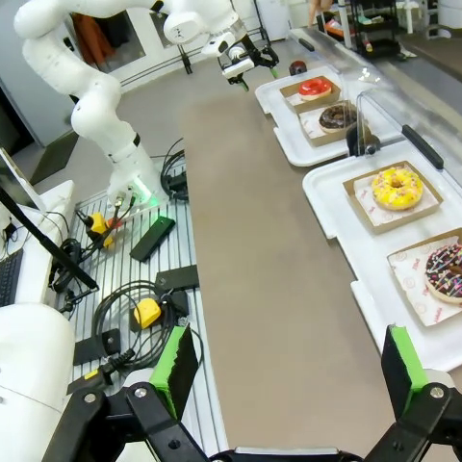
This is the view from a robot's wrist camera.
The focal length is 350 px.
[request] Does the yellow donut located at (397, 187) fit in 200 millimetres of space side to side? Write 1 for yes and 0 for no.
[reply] 1
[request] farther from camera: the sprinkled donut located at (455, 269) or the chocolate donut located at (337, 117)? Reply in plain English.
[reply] I'd go with the chocolate donut.
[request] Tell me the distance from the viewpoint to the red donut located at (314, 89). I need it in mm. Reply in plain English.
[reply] 904 millimetres, roughly.
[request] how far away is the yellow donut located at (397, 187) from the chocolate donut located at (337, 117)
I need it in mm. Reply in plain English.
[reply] The distance is about 283 millimetres.
